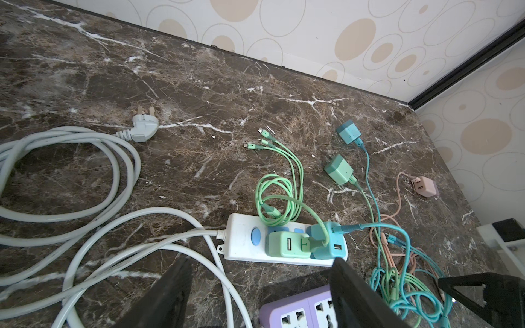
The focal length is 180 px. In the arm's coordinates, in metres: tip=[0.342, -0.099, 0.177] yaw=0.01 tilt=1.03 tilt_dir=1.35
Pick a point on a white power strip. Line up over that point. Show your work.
White power strip: pixel (241, 247)
Spot straight below the gripper: (210, 275)
Error right in the image ≈ 0.030 m
Error up in the image ≈ 0.028 m
Image right, in the arm's axes = (cos(yaw), sin(yaw)) = (cos(0.01), sin(0.01)) = (1.000, 0.010)
Image up, in the arm's axes = (-sin(yaw), cos(yaw)) = (-0.010, 1.000)
Move = error right · image right + error up · image up = 0.030 · (1.000, 0.010) + 0.028 · (-0.010, 1.000) = (0.030, 0.028) m
Goal = tip + move = (0.342, -0.099) + (0.030, 0.028) = (0.372, -0.071) m
Length of the move = √(0.030² + 0.028²) = 0.041 m
Lined up to begin with (within 0.02 m)? 0.041 ≥ 0.02, so no
